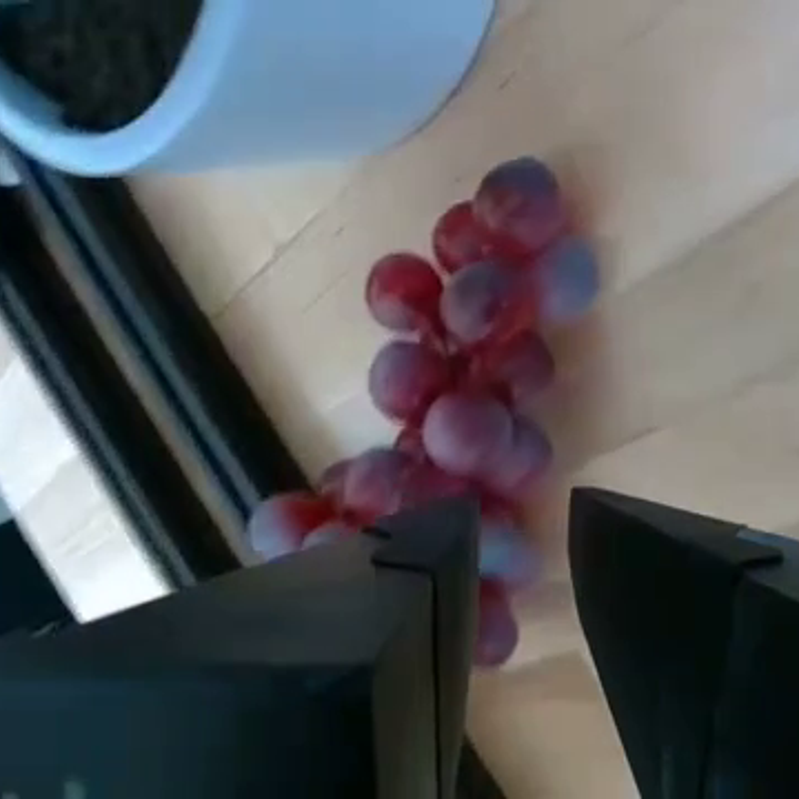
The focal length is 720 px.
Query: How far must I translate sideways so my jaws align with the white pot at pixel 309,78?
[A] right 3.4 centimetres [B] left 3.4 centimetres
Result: B
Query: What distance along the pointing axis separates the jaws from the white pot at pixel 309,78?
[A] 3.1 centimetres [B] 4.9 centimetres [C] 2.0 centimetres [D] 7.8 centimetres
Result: A
